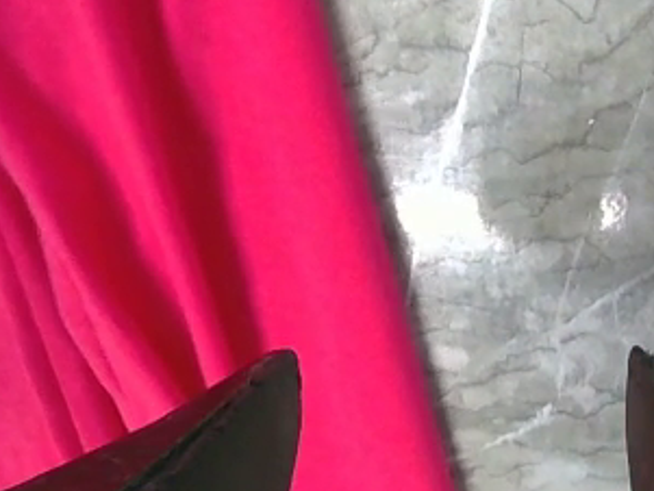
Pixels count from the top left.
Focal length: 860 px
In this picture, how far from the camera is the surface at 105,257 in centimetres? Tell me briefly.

Approximately 21.8 cm.

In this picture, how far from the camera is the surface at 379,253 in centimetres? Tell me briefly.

Approximately 19.4 cm.

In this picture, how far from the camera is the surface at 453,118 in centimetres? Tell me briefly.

Approximately 17.7 cm.

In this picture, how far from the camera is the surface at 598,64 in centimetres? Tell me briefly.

Approximately 15.8 cm.

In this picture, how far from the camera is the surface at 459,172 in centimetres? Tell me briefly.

Approximately 18.0 cm.

